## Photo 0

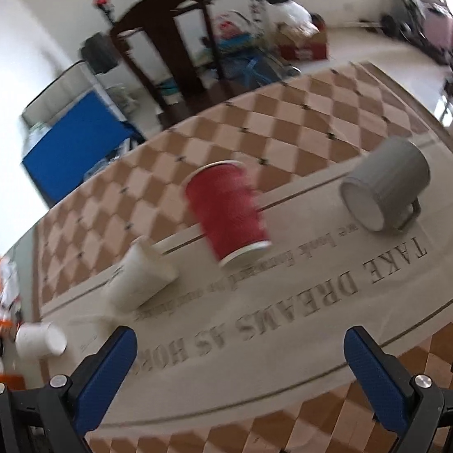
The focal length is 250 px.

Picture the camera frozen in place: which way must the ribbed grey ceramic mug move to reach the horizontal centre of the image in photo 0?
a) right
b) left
b) left
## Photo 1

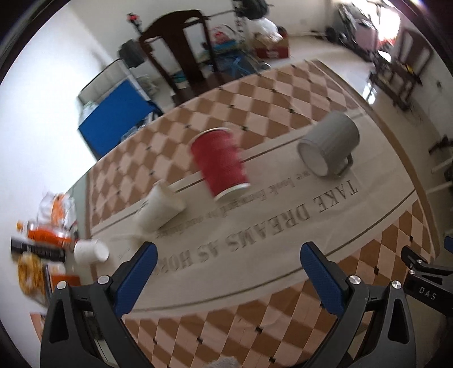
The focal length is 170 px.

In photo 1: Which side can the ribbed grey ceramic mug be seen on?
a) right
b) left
a) right
